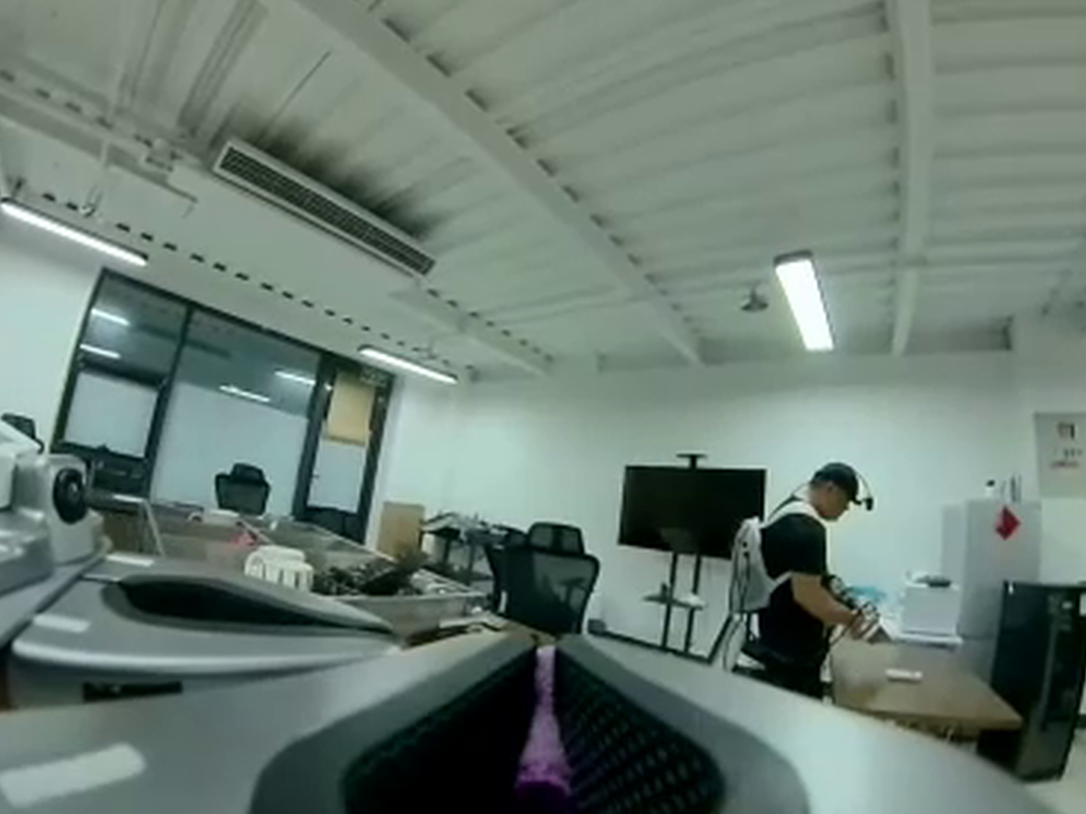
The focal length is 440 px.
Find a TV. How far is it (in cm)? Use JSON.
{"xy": [686, 508], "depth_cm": 356.8}
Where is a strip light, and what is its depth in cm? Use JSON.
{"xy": [804, 296], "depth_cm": 221.1}
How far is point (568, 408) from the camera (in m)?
4.716
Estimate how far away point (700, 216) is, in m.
2.339
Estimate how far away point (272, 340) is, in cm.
418.5
